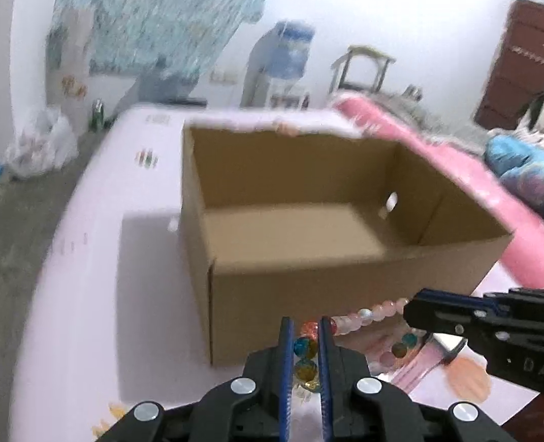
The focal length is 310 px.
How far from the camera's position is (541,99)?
1.065 meters

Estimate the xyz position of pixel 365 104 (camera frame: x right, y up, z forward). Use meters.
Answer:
(0.269, 0.353, 0.855)

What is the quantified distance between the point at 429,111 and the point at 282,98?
4.041 ft

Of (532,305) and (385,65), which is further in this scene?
(385,65)

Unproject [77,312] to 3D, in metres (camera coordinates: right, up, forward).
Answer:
(-0.177, -0.076, 0.233)

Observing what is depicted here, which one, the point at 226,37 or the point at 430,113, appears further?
the point at 226,37

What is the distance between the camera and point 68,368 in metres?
0.189

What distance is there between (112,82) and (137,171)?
169.2 centimetres

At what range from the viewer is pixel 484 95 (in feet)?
8.070

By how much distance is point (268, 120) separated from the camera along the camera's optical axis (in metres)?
0.720

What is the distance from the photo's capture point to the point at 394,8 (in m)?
1.825

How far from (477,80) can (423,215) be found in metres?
3.050

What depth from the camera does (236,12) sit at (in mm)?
1658

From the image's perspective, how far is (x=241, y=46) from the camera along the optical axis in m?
1.816

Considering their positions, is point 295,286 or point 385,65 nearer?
point 295,286

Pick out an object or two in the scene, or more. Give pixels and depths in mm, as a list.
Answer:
- cardboard box [345,232]: 396 mm
- desk [111,313]: 241 mm

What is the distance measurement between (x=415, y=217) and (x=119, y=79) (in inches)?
77.07

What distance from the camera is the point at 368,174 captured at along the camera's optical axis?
433 mm
